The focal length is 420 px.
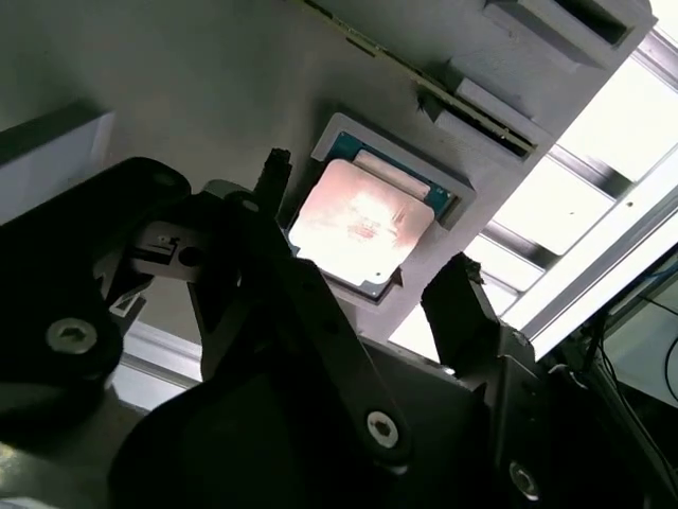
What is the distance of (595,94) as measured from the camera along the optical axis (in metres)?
0.140

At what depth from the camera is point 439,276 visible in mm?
150

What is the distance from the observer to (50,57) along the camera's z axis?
13.9cm

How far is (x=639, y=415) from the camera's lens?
57.65 inches

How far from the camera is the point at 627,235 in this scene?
0.176 meters

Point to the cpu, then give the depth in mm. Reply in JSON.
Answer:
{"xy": [360, 225], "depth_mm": 152}

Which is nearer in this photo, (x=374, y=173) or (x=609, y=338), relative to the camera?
(x=374, y=173)

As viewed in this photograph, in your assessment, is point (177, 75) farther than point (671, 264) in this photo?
No

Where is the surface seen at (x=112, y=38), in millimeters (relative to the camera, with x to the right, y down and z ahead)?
(-73, -70, 136)

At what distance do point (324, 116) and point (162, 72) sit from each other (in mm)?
56

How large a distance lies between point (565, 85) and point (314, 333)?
12.3cm

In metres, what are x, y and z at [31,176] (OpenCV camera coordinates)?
(-0.087, -0.022, 0.119)

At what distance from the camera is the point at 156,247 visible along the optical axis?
0.317ft

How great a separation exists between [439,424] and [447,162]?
0.101 metres

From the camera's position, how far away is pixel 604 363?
43.47 inches

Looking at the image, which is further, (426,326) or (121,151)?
(426,326)

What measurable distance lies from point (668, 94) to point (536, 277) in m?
0.084

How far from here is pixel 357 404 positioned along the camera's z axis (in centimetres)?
6.5
